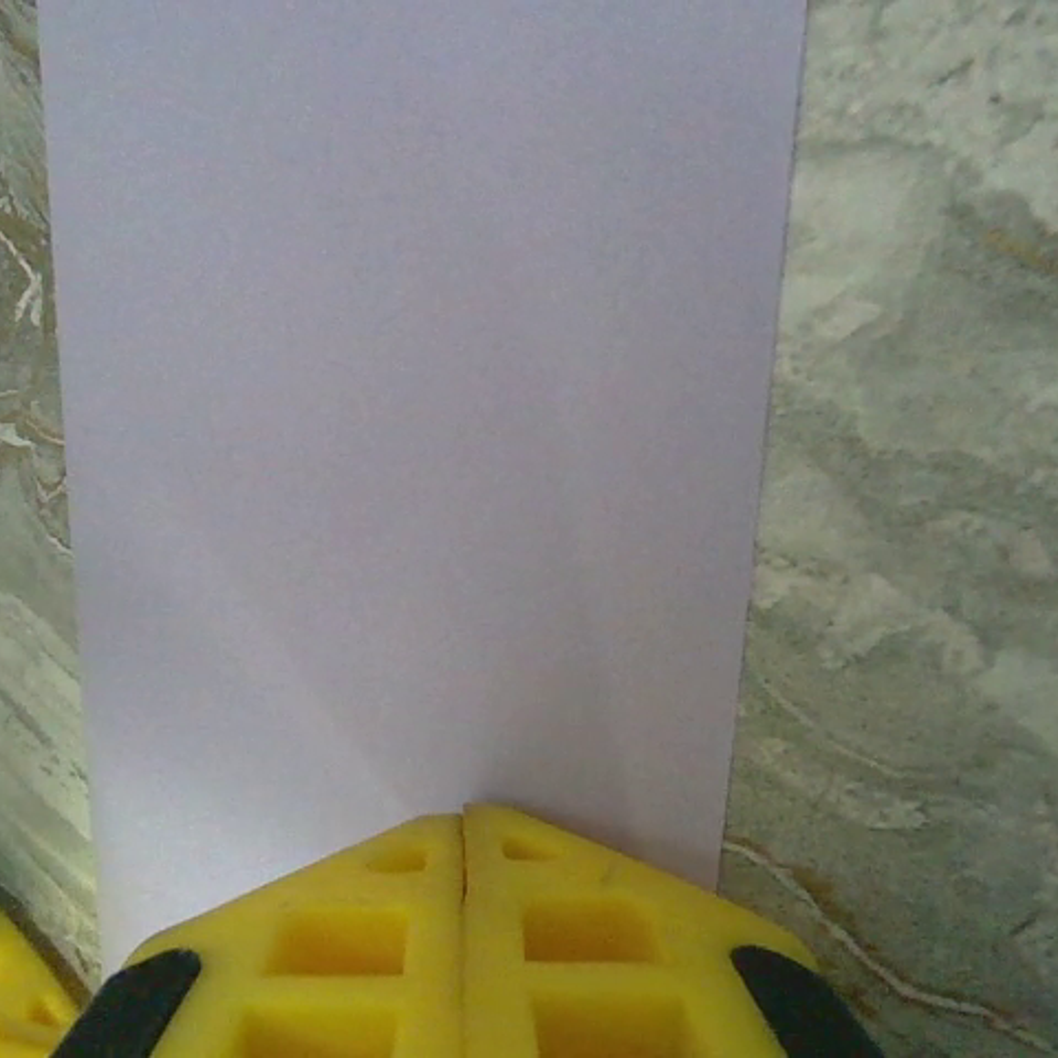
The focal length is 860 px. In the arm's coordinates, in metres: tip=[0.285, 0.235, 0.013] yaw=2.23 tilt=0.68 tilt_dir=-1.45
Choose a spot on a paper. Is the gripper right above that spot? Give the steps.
Paper: at (417, 270)
Going straight down, the gripper lands at: (478, 847)
Offset right in the image ≈ -0.005 m
Offset up in the image ≈ 0.062 m
Image right, in the arm's axes = (cos(yaw), sin(yaw)) = (cos(2.23), sin(2.23)) = (-0.612, 0.790)
Image up, in the arm's axes = (-sin(yaw), cos(yaw)) = (-0.790, -0.612)
Move = offset right × image right + offset up × image up = -0.005 × (-0.612, 0.790) + 0.062 × (-0.790, -0.612) = (-0.046, -0.042) m
Target = tip + move = (0.285, 0.235) + (-0.046, -0.042) = (0.239, 0.193) m
Distance to move = √((-0.046)² + (-0.042)²) = 0.062 m
Lined up (within 0.02 m)? 0.062 ≥ 0.02, so no
